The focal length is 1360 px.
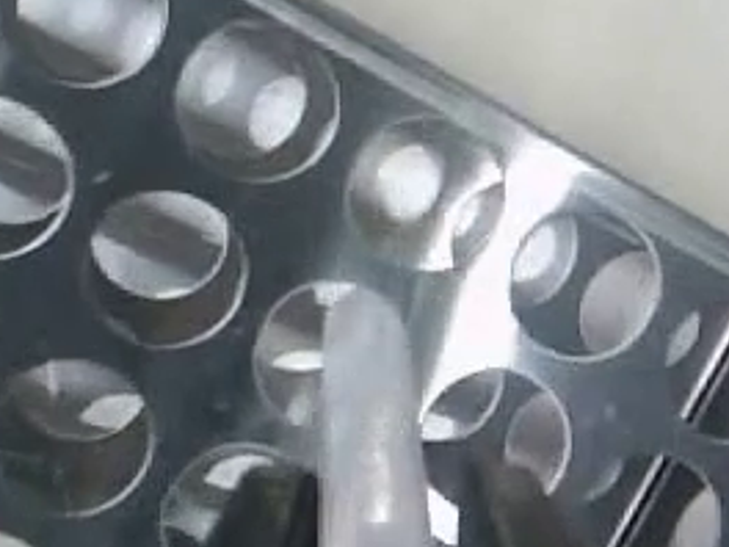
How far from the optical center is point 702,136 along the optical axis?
0.277 metres

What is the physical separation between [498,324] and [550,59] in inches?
3.80

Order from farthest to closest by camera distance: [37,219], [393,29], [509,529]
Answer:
[393,29]
[37,219]
[509,529]

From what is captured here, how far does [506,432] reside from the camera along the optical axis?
19.6 centimetres

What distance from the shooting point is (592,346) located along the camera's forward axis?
19.4cm

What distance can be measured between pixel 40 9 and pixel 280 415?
6.4 cm

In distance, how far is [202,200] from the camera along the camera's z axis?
18.5 cm

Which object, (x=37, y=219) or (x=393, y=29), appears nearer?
(x=37, y=219)

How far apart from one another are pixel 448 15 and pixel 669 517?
113mm

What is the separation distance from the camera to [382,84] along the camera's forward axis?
18.4 cm

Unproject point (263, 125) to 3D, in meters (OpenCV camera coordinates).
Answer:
(-0.014, -0.020, 0.184)

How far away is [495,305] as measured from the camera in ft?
0.624

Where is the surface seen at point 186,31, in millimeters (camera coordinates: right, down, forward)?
(-24, -32, 180)

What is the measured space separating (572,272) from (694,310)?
0.019m

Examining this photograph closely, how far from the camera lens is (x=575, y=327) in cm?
19.3

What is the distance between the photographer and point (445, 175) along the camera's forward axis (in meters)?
0.187

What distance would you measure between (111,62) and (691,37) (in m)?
0.138

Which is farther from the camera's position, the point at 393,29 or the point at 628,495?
the point at 393,29

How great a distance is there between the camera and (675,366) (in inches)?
7.69

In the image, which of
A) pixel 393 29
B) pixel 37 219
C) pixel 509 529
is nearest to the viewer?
pixel 509 529

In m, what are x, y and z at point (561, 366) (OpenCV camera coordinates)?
(0.028, 0.013, 0.193)

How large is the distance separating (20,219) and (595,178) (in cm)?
7.9
